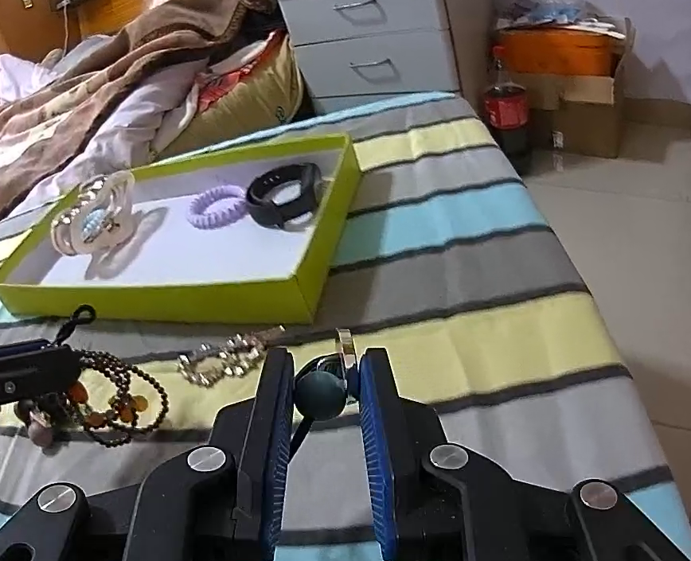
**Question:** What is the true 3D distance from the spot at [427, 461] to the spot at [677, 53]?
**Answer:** approx. 144.6 cm

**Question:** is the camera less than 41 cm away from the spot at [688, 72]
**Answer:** no

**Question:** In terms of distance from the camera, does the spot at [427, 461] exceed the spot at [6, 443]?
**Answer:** no

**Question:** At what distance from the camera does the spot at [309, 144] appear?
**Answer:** approx. 34.9 cm

